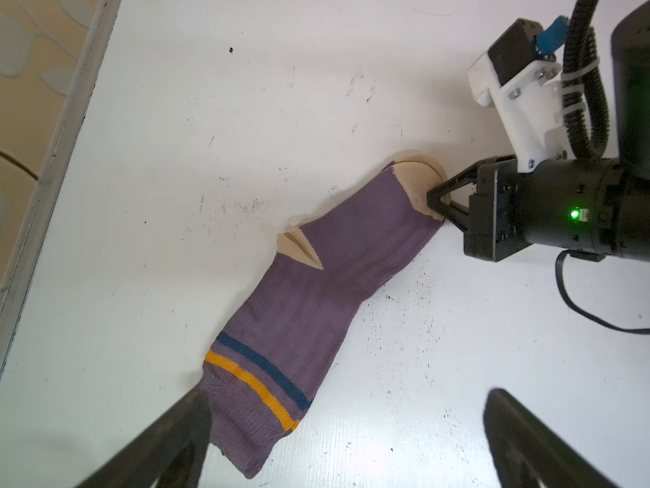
[request] Camera distance of the frame rail at (34,203)?
A. 14.2 inches
B. 4.0 inches
C. 7.6 inches
[reply] A
[request] does the camera sit more than 20 inches from the purple sock at (321,282)
A. No
B. Yes
[reply] A
[request] camera distance: pixel (458,45) less than pixel (597,192)?
A. Yes
B. No
[reply] B
[request] What is the depth value of pixel (574,302)?
A. 10.3 inches
B. 6.3 inches
[reply] A
[request] What is the depth value of pixel (439,79)?
A. 6.7 inches
B. 24.7 inches
C. 12.8 inches
D. 47.4 inches
[reply] C
[request] So how far away from us is pixel (299,218) in this picture?
A. 11.7 inches
B. 20.1 inches
C. 34.7 inches
[reply] A
[request] Which has more distance from the camera: pixel (169,121) or pixel (319,413)?
A. pixel (319,413)
B. pixel (169,121)
[reply] B
